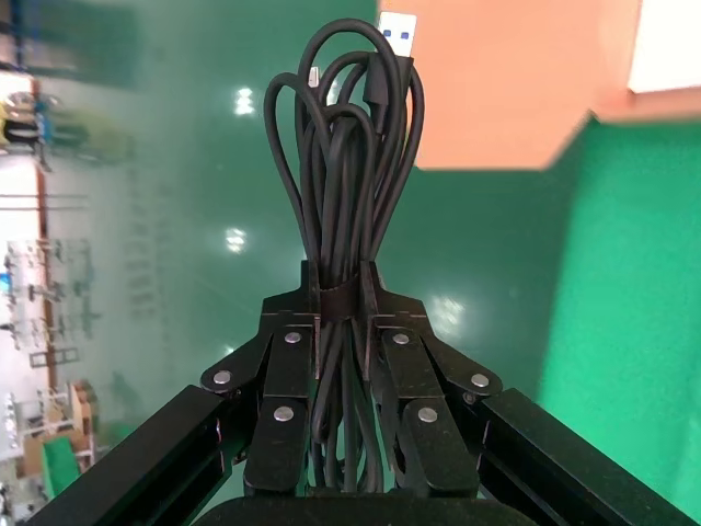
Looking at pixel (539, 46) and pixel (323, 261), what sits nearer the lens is pixel (323, 261).
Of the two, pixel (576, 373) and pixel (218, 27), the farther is pixel (218, 27).
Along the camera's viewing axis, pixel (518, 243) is 0.457 m out.
